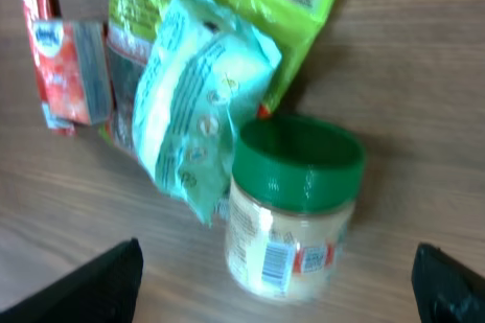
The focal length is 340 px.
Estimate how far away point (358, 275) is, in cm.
22.5
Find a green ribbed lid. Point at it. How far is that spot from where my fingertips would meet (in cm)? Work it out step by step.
Where the fingertips would meet: pixel (276, 258), depth ≈ 9.5 cm
Green ribbed lid: pixel (299, 156), depth ≈ 15.8 cm
Forward = object depth - fingertip depth = 15.8 - 9.5 = 6.3 cm
Right of the fingertips ≈ 1.1 cm
Down from the fingertips ≈ -2.4 cm
Distance = √(forward² + right² + down²) = √(6.3² + 1.1² + (-2.4)²) = 6.8 cm
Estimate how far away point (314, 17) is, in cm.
17.7
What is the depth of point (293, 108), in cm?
20.7
